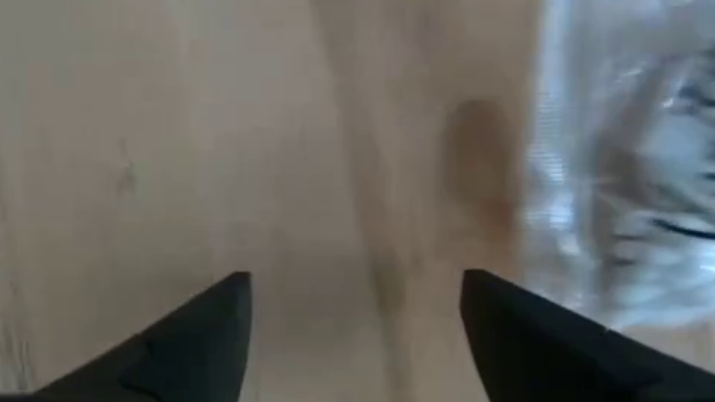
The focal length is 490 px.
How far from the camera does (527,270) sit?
0.400ft

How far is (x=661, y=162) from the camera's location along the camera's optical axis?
0.375 ft

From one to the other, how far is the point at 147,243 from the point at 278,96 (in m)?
0.045

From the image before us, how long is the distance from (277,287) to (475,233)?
0.160 ft

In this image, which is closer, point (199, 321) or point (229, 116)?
point (199, 321)

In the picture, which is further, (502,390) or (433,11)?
(433,11)

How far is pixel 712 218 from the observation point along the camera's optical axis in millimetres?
115

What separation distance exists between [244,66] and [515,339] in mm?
79

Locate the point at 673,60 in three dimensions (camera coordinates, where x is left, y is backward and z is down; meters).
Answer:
(-0.069, -0.113, -0.031)

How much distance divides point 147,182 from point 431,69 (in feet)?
0.231

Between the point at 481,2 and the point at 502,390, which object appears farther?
the point at 481,2

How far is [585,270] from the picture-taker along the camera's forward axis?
0.124 m

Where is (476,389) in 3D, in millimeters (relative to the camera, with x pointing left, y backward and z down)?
(-29, -121, 46)

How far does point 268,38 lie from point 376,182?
4.1 centimetres

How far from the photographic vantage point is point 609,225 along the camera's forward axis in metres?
0.121

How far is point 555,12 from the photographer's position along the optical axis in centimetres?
11.8

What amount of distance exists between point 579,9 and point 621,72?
0.68 inches

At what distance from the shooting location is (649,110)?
0.114m

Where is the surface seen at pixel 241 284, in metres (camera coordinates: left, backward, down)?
(0.023, -0.095, 0.017)

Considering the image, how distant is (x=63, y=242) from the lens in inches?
4.11

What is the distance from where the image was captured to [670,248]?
11.8cm
